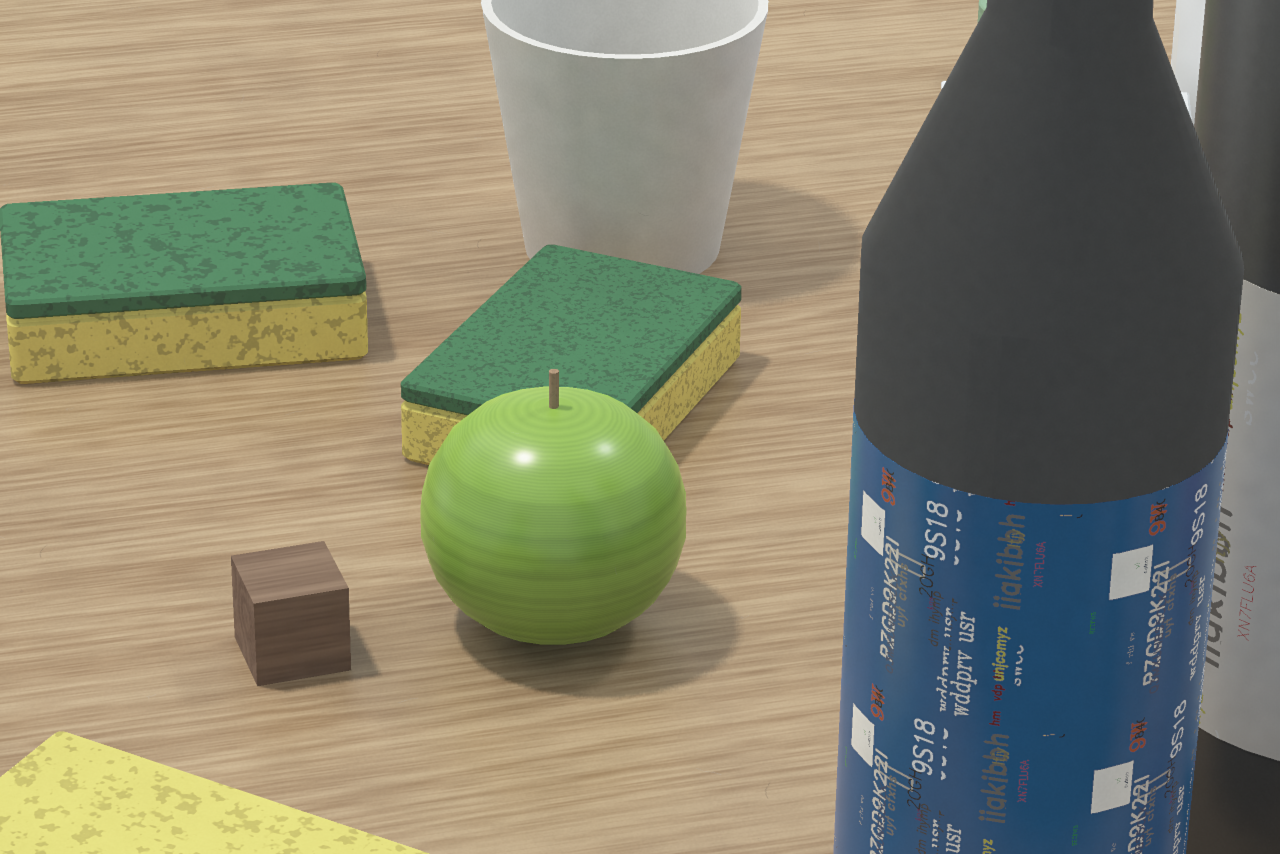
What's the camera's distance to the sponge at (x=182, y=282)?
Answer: 42.3in
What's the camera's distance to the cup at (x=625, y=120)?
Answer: 43.2in
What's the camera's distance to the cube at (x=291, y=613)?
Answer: 36.7in
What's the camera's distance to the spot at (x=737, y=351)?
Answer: 43.0in
